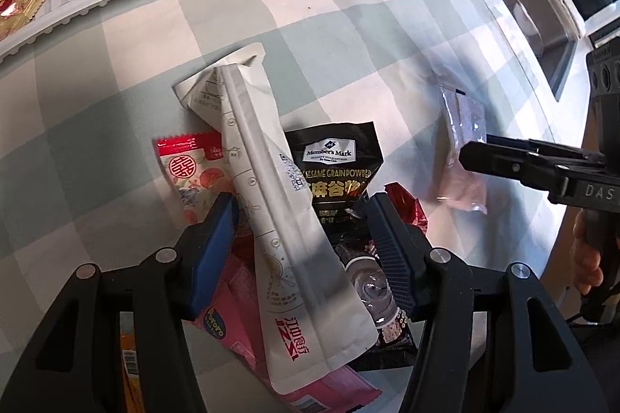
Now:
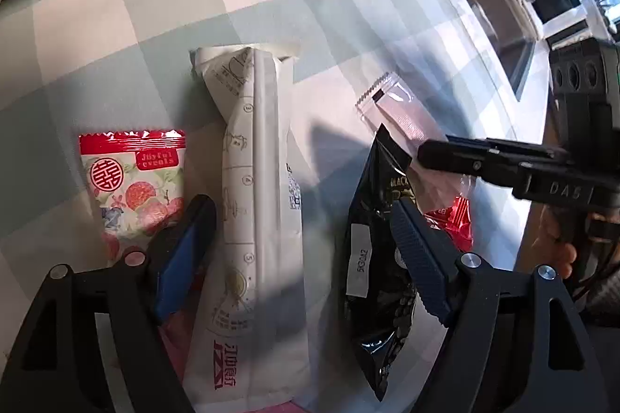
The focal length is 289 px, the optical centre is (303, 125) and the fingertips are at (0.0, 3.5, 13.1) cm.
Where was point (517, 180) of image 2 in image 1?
[553, 182]
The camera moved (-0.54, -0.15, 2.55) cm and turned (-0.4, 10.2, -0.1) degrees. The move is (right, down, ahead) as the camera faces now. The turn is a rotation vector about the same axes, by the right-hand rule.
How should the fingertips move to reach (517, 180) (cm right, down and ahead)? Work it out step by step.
Same point in image 1: (553, 182)
Lens distortion: too large to triangulate
Estimated depth ≈ 13.7 cm
Right of the camera ≈ 12.9 cm
Down from the camera ≈ 3.3 cm
Offset = (right, down, depth) − fingertips = (12.9, 3.3, 13.7) − (0.0, 3.5, 13.1) = (12.9, -0.2, 0.6) cm
Between the fingers? no
